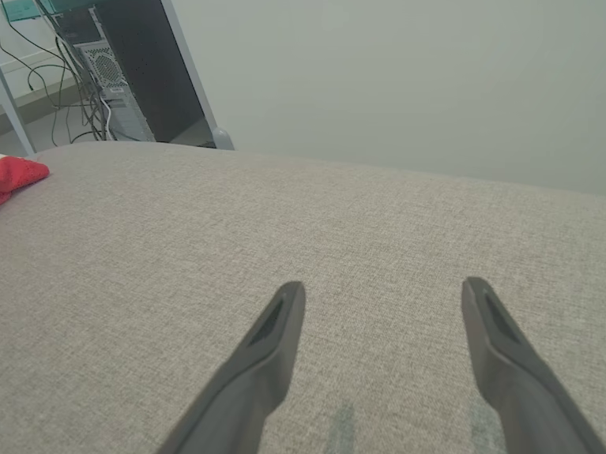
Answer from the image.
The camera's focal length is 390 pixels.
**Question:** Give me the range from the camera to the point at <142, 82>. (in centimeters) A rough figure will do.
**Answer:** 118 centimeters or so.

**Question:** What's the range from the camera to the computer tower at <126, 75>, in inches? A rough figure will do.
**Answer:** Estimated at 44 inches.

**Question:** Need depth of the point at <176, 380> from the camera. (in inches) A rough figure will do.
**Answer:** I'd estimate 7 inches.

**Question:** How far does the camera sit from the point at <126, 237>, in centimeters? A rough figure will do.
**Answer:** 30 centimeters from the camera.

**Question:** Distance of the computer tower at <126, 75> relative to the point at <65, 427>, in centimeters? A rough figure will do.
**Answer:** roughly 113 centimeters

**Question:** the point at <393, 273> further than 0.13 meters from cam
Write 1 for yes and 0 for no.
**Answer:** 1

